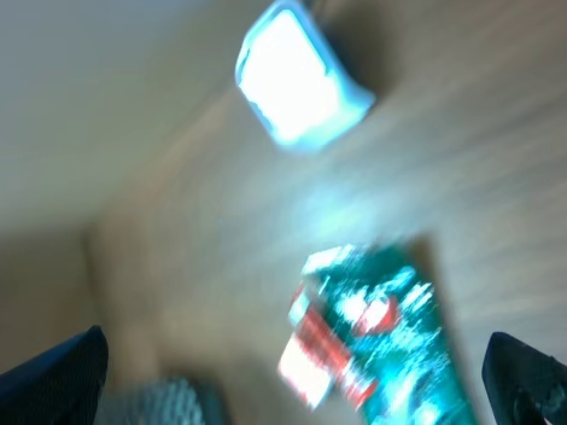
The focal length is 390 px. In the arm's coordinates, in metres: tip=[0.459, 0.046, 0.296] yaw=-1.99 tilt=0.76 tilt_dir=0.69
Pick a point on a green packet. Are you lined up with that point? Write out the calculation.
Green packet: at (362, 275)
Going straight down, the gripper lands at: (533, 217)
Offset right in the image ≈ -0.157 m
Offset up in the image ≈ -0.080 m
Image right, in the arm's axes = (cos(yaw), sin(yaw)) = (cos(-1.99), sin(-1.99)) = (-0.407, -0.913)
Image up, in the arm's axes = (-sin(yaw), cos(yaw)) = (0.913, -0.407)
Move = offset right · image right + offset up · image up = -0.157 · (-0.407, -0.913) + (-0.080) · (0.913, -0.407) = (-0.009, 0.176) m
New position = tip + move = (0.459, 0.046) + (-0.009, 0.176) = (0.450, 0.222) m
Distance to move = √((-0.009)² + 0.176²) = 0.176 m
Lined up (within 0.02 m)? 0.176 ≥ 0.02, so no
